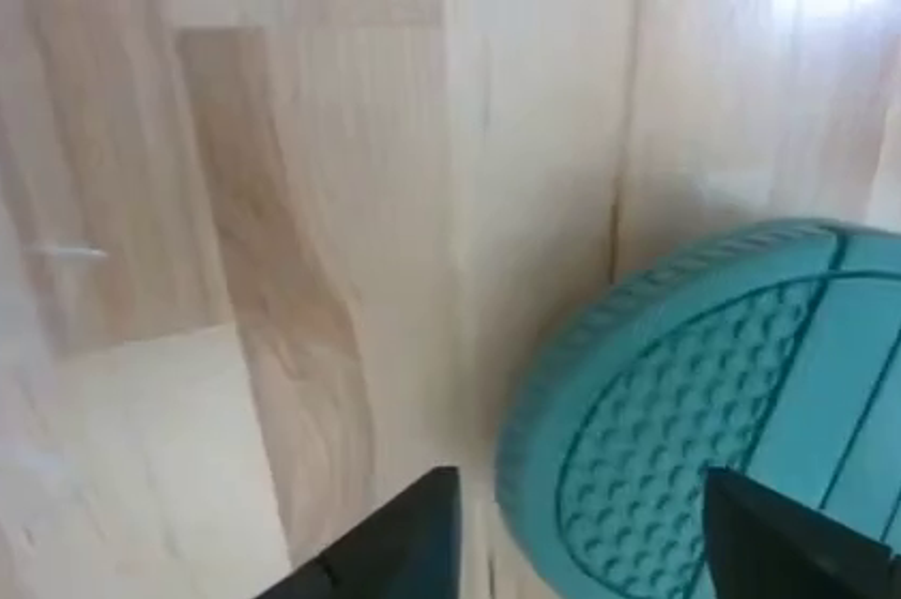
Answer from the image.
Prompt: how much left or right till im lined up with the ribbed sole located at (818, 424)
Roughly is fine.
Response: right 5 centimeters

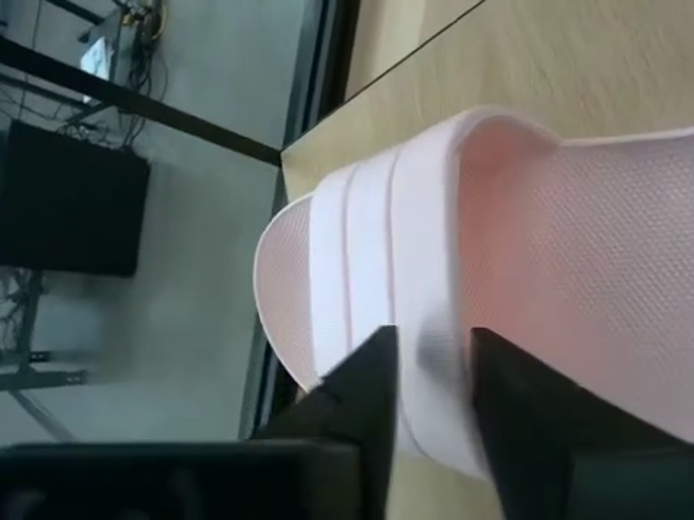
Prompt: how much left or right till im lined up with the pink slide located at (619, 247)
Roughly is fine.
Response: right 5 centimeters

